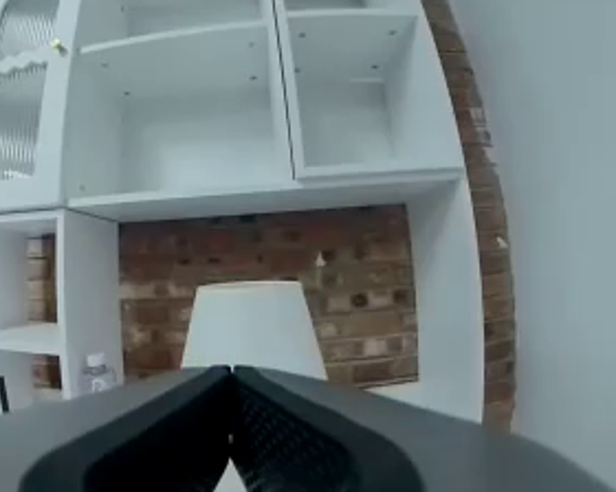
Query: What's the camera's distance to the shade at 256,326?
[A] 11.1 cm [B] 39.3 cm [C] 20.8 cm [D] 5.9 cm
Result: [B] 39.3 cm
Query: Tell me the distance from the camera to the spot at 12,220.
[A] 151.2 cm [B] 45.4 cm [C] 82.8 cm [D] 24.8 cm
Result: [B] 45.4 cm
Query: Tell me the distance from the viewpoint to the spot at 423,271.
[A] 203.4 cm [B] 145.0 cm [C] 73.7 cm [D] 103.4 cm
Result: [C] 73.7 cm
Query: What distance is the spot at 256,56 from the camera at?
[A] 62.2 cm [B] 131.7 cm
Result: [A] 62.2 cm
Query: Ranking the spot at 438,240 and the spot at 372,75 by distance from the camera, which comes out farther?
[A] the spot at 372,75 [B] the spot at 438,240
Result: [A] the spot at 372,75
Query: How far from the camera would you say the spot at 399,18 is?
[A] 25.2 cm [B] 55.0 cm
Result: [B] 55.0 cm
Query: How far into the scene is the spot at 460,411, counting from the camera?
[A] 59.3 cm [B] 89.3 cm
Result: [A] 59.3 cm
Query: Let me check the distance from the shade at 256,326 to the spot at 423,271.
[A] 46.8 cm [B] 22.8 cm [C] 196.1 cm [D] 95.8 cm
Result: [A] 46.8 cm
